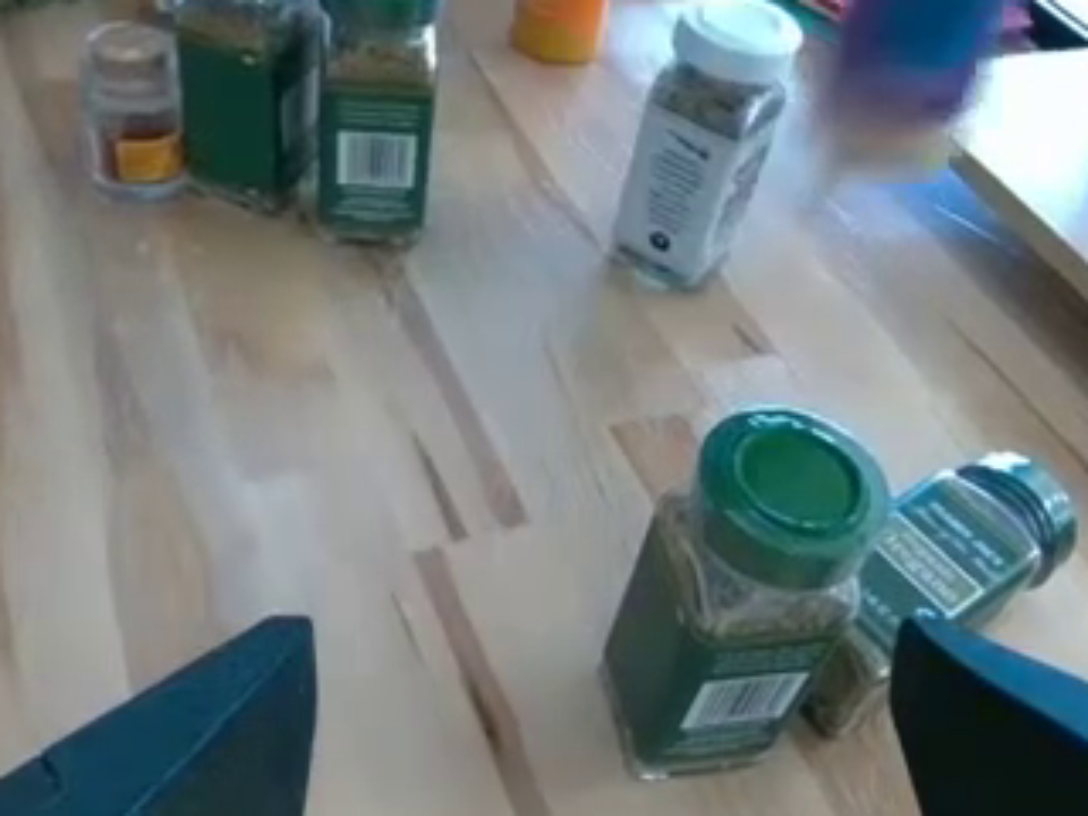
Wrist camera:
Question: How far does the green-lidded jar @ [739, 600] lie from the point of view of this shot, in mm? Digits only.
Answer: 251

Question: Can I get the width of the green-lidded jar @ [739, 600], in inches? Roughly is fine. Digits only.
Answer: 2

